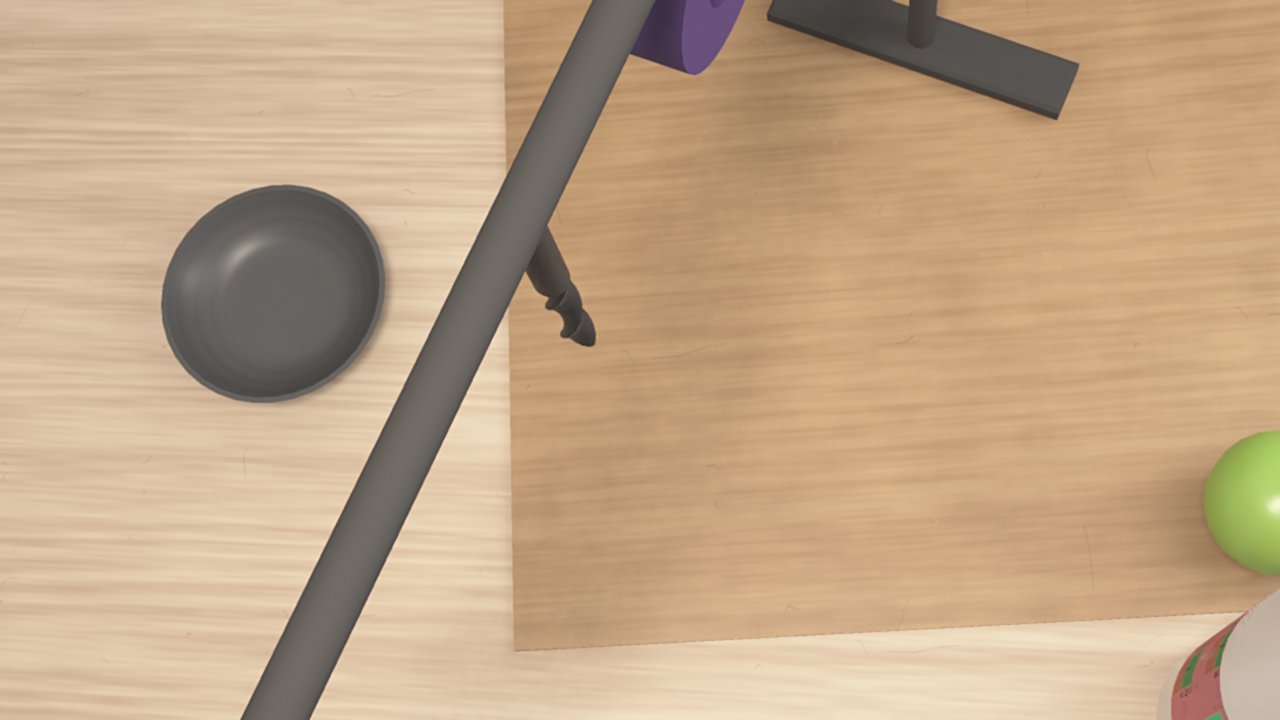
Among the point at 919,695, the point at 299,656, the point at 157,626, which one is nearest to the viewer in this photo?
the point at 299,656

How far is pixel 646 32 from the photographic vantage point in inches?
19.29

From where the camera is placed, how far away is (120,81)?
0.970 m

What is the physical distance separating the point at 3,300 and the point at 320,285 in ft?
0.577

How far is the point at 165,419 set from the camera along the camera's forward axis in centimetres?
90.9

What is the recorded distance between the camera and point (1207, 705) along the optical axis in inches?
27.23

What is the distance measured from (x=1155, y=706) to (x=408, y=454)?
52.5 cm

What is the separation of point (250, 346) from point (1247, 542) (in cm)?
49.7

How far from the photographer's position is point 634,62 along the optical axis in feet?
3.064

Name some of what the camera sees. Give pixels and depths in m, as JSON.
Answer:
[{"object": "bowl", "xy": [273, 293], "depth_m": 0.918}]

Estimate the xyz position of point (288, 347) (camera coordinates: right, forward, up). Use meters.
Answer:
(-0.182, 0.908, 0.006)

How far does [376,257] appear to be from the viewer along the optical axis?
2.938 feet

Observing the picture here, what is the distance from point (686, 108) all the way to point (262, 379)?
0.856 feet

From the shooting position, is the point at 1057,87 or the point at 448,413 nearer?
the point at 448,413

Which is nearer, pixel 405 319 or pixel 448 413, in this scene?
pixel 448 413

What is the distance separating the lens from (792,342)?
0.879m

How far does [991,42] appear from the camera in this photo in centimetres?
90.0

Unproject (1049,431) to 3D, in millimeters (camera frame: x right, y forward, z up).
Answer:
(198, 851, -35)
